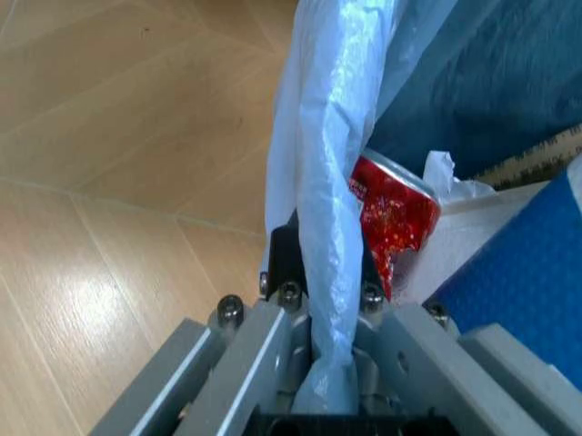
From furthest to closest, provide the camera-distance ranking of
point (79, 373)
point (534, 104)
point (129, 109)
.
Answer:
point (129, 109) > point (79, 373) > point (534, 104)

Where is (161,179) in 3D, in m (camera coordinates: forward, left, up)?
(0.638, 0.278, 0.063)

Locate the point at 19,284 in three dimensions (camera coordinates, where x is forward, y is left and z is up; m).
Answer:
(0.518, 0.477, -0.088)

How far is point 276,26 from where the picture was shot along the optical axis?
0.835 m

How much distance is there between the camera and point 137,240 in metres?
0.594

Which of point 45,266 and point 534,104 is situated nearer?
point 534,104

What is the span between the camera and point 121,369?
1.746 ft

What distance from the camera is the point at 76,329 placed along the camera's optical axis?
0.526m

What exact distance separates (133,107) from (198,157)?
16.5 cm

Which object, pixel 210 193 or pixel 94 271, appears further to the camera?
pixel 210 193

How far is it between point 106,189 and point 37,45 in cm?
28.7

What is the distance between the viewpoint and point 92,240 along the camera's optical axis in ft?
1.868

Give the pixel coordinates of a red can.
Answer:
[393, 218]

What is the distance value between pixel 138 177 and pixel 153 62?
226 mm

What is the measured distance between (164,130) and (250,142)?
0.197 metres

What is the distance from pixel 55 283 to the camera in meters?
0.533

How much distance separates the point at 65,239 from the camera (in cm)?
55.5

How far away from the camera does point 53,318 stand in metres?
0.520
